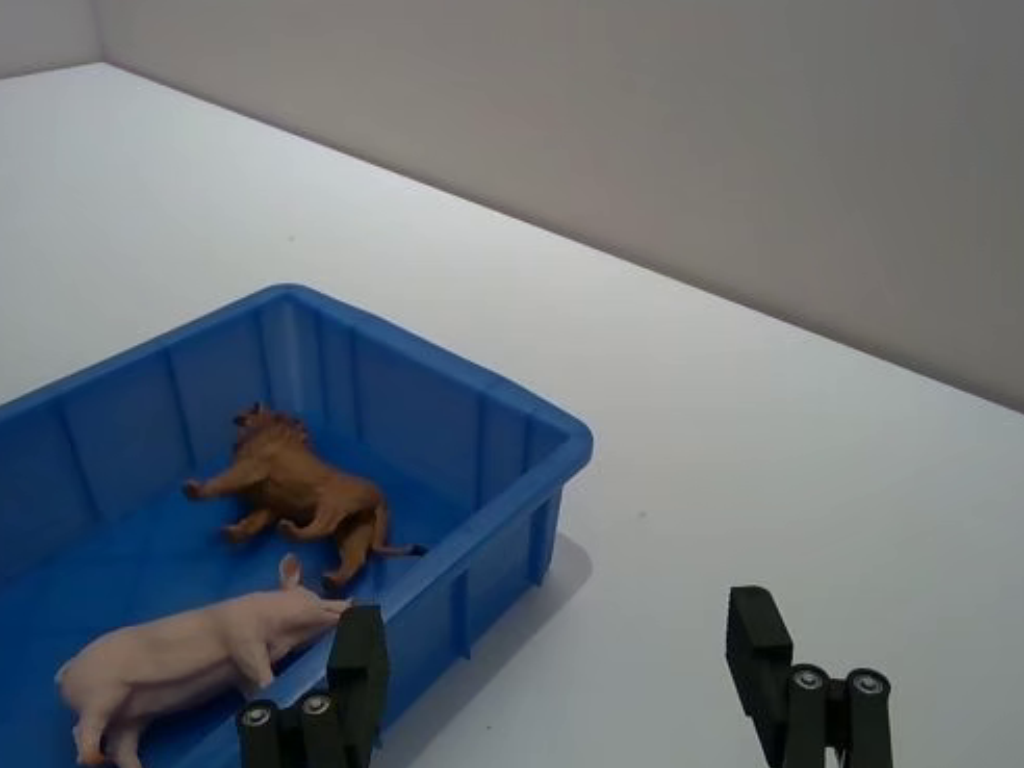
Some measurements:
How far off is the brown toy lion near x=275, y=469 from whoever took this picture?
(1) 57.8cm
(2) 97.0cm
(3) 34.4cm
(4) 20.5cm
3
